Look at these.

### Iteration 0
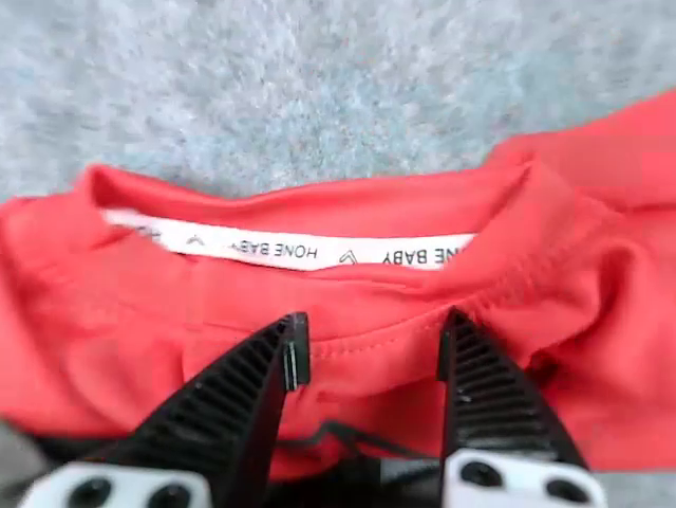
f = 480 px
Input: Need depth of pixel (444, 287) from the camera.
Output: 13.8 cm
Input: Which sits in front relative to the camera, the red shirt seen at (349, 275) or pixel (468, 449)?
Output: Pixel (468, 449)
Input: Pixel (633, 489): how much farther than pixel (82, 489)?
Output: 8.6 cm
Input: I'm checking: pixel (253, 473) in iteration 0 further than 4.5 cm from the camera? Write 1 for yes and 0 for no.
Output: 1
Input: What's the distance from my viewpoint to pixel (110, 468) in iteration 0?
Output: 7.5 cm

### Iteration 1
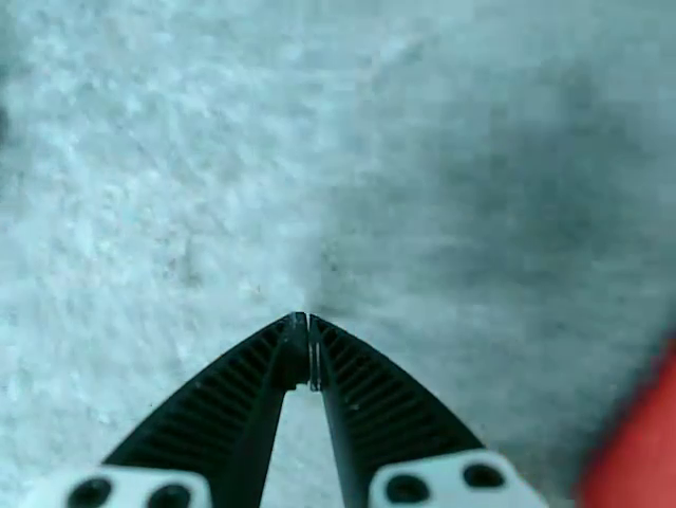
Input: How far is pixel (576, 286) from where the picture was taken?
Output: 11.9 cm
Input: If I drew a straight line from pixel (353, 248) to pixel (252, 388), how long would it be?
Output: 4.4 cm
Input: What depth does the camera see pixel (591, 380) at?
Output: 13.6 cm

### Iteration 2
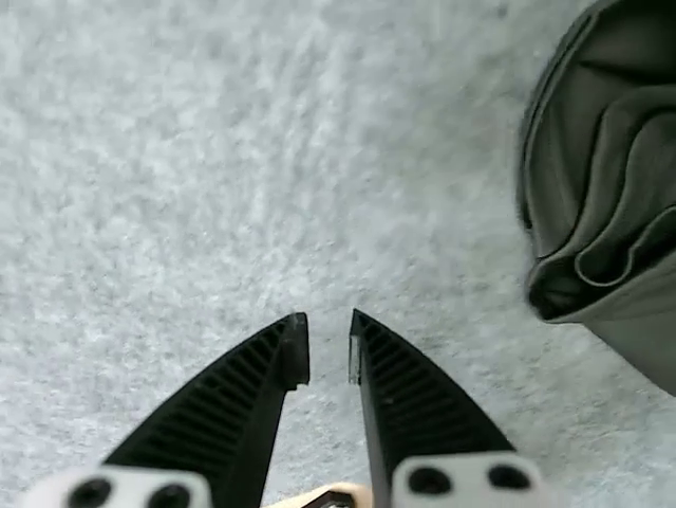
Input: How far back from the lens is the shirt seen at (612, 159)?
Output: 16.7 cm
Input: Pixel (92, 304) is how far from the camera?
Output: 19.9 cm

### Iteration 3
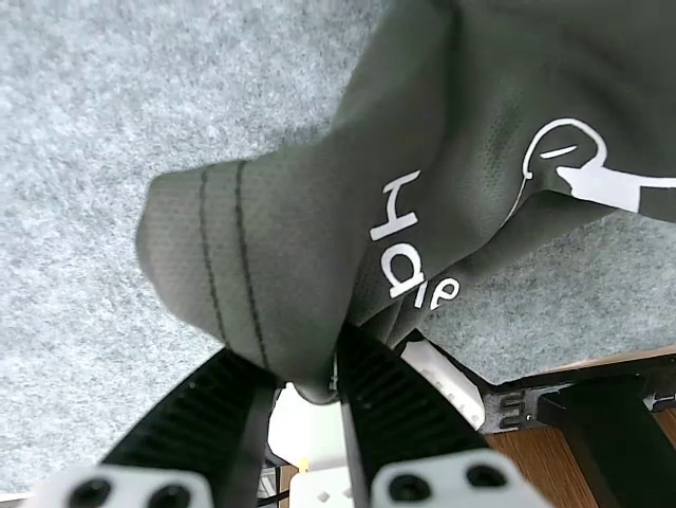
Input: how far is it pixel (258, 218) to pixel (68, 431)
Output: 24.4 cm
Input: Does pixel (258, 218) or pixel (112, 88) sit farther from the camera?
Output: Pixel (112, 88)
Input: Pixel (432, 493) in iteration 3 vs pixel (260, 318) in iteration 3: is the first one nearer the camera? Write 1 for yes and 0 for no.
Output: 1
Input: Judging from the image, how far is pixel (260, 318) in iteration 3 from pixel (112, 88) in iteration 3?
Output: 11.2 cm
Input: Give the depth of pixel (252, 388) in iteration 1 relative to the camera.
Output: 10.1 cm
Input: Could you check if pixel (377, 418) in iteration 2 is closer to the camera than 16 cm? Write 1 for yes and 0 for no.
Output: 1
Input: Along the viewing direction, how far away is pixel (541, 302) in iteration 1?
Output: 12.2 cm
